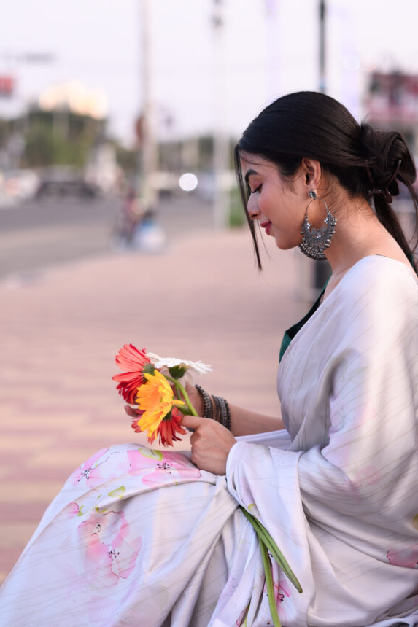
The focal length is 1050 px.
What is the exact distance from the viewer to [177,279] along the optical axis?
15.2 meters

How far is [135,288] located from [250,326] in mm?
4201

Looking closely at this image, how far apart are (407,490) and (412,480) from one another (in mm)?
23

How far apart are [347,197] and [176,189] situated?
251 feet

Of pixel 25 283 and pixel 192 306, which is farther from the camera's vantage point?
pixel 25 283

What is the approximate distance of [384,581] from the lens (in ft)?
6.99

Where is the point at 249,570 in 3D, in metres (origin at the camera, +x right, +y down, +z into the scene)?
(0.08, 0.50, 2.05)

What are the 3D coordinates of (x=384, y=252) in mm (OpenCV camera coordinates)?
(369, -128, 2196)

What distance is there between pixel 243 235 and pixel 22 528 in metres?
26.1

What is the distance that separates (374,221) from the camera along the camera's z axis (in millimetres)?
2286

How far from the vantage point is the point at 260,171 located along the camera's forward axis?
88.6 inches

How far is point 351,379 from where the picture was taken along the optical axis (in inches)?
79.6

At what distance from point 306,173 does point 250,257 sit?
1798 cm

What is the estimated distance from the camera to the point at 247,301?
39.7 feet

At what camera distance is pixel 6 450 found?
533cm

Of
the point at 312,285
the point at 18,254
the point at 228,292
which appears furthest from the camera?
the point at 18,254

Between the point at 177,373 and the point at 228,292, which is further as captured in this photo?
the point at 228,292

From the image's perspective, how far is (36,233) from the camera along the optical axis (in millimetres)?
27705

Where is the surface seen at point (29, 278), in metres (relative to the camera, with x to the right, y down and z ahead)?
(-2.61, -0.50, 15.30)

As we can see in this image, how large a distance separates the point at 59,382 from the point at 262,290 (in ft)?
21.7

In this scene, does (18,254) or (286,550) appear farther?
(18,254)

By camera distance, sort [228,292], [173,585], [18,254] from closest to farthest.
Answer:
[173,585], [228,292], [18,254]

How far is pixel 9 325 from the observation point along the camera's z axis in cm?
1014
